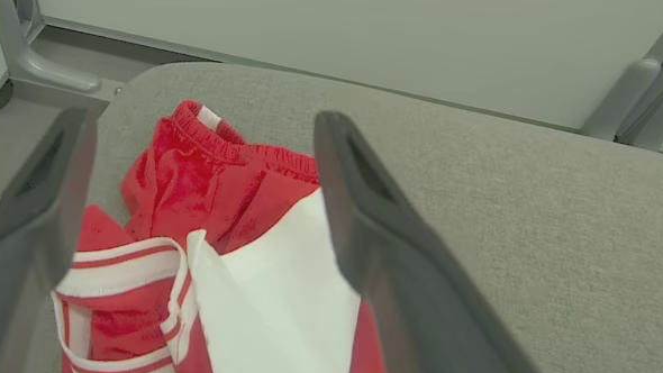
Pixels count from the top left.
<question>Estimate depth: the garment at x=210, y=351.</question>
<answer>25.3 cm.</answer>
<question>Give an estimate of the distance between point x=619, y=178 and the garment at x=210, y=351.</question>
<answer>40.8 cm.</answer>
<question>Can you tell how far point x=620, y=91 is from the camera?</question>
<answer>91.1 cm.</answer>
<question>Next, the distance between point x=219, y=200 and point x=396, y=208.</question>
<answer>30.3 cm.</answer>
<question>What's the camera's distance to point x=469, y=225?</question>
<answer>45.2 cm.</answer>
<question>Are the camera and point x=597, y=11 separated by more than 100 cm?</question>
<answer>No.</answer>
